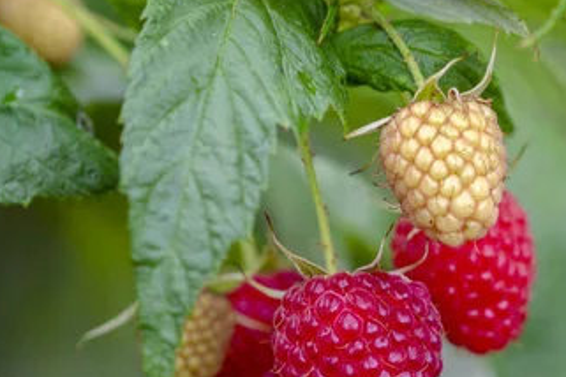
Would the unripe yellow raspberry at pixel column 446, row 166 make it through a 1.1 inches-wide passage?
Yes.
